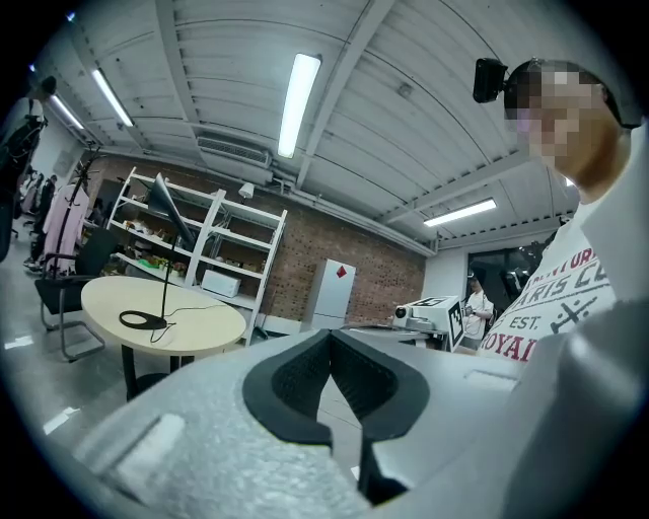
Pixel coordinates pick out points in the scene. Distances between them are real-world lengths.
The distance separating the spot at (383, 241) and the spot at (359, 272) is roughly 0.96 meters.
From the camera's viewpoint, the closer of the spot at (208, 249) and the spot at (359, 272) is the spot at (208, 249).
Comparing how far the spot at (233, 206) and the spot at (383, 241) are from the camera, the nearer is the spot at (233, 206).
The estimated depth of the spot at (378, 270) from the camera is 3.25 meters.
Measured point to point, the spot at (208, 249) and the spot at (233, 206) are 0.91 meters apart.
Comparing the spot at (368, 219) and the spot at (276, 241), the smaller distance from the camera belongs to the spot at (276, 241).
The direct distance between the spot at (276, 241) and the spot at (378, 270) works out to 2.26 meters.
